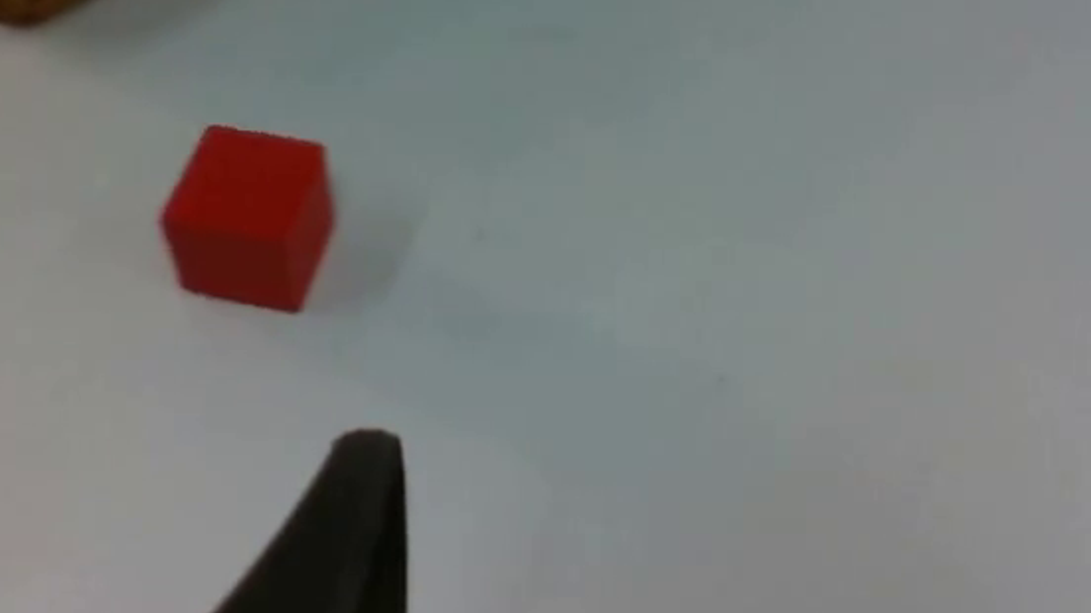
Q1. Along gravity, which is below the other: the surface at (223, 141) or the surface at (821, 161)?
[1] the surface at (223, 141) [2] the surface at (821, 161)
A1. [2]

